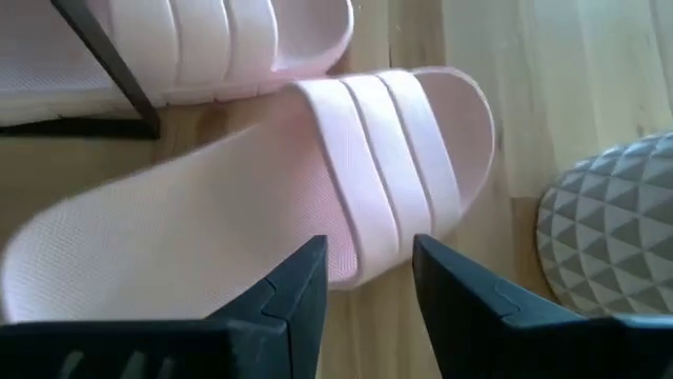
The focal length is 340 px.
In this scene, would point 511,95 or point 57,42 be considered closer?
point 57,42

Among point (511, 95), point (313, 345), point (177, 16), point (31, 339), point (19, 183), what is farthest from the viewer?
point (511, 95)

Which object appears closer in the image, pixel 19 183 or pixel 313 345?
pixel 313 345

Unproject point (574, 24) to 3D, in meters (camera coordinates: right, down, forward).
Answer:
(0.199, -0.142, 0.290)

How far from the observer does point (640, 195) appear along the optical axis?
17.1 cm

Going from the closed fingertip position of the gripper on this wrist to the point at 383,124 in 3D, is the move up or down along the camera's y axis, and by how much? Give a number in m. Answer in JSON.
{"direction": "up", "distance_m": 0.048}

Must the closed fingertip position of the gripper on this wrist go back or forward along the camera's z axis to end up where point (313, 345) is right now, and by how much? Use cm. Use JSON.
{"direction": "back", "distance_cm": 2.9}

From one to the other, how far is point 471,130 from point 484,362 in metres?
0.195

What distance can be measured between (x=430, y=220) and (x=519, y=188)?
0.378 ft

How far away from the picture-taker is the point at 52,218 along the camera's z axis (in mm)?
154

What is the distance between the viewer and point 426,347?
0.201 metres

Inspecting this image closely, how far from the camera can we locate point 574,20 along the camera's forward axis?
0.955 feet

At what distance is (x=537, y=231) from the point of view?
233 millimetres

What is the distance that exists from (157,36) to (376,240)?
0.411ft

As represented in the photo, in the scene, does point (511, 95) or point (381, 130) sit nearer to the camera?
point (381, 130)

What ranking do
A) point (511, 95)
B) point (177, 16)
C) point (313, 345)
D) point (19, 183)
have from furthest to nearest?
point (511, 95) → point (19, 183) → point (177, 16) → point (313, 345)

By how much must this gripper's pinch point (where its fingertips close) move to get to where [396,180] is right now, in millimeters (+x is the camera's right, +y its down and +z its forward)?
(14, -23, 45)

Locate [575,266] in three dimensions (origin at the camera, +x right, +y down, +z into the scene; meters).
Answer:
(0.140, 0.047, 0.204)

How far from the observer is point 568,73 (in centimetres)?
27.6

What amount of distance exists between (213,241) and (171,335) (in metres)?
0.154

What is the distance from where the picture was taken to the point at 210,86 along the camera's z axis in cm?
17.3

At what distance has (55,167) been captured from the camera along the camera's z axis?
169 mm

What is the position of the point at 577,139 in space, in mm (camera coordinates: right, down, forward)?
(184, -39, 265)

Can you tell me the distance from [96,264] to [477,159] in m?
0.226

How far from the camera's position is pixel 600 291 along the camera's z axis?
0.631 ft

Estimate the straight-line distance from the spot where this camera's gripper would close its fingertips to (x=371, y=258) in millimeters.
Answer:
38

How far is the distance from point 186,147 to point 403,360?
0.564ft
